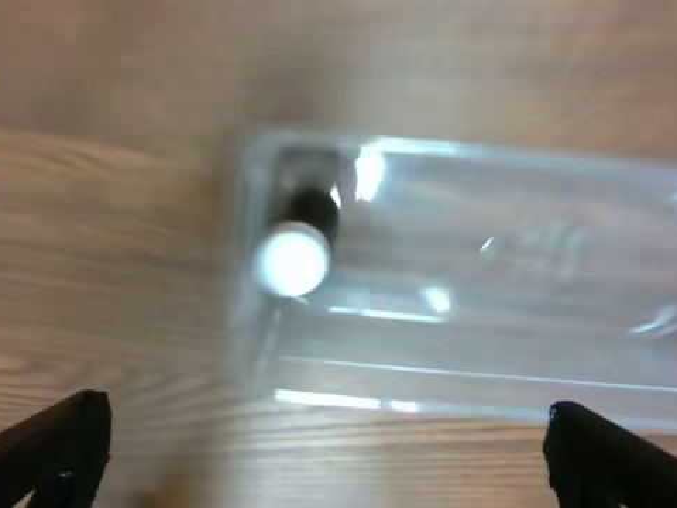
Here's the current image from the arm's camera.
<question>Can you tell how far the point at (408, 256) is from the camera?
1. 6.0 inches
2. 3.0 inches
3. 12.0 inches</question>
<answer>3</answer>
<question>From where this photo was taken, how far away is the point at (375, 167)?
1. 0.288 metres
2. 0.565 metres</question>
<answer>1</answer>
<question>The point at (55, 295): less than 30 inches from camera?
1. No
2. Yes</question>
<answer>2</answer>
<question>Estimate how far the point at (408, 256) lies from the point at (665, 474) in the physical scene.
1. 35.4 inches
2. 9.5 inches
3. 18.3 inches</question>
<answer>2</answer>
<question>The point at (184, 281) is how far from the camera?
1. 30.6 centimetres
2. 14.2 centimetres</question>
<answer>1</answer>
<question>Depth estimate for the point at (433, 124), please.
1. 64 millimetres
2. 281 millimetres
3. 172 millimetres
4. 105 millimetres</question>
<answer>2</answer>
